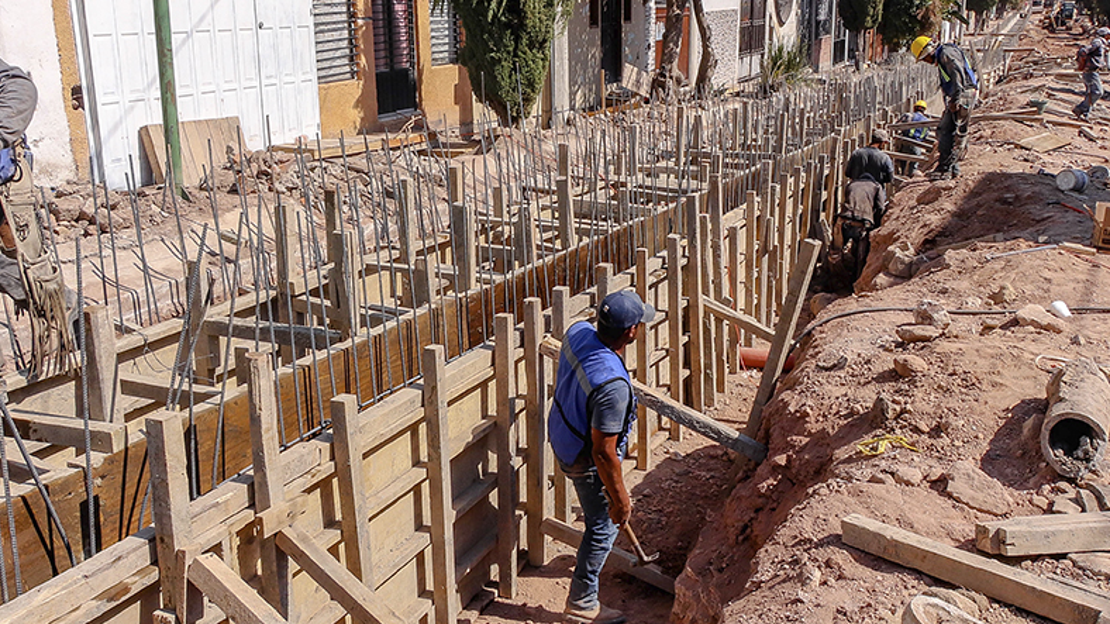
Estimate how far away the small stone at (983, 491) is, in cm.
417.6
